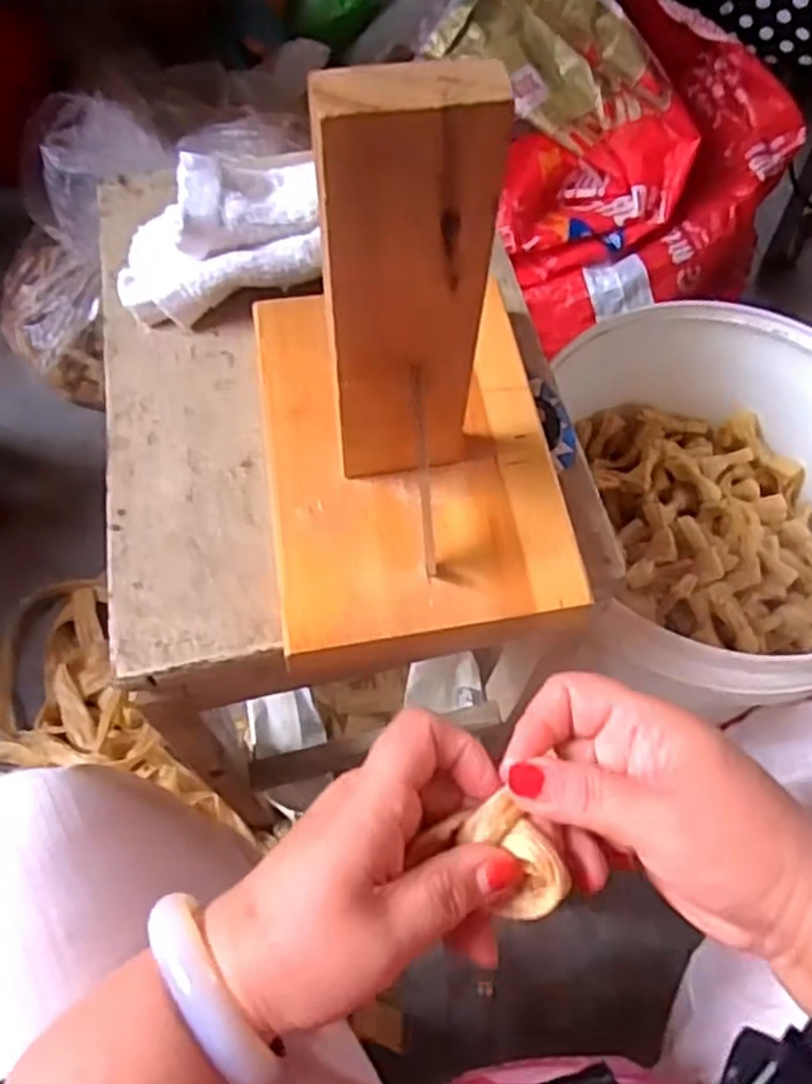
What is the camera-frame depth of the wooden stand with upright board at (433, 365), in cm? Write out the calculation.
Opposite edges: (348, 68), (441, 636)
Actual size parallel to the image plane ≈ 23.1 cm
Size in pixels = sqrt((441 - 348)^2 + (636 - 68)^2) = 576 px
Focal length ≈ 810 px
Depth = focal length * actual size / size in pixels = 810 * 23.1 / 576 = 32.5 cm
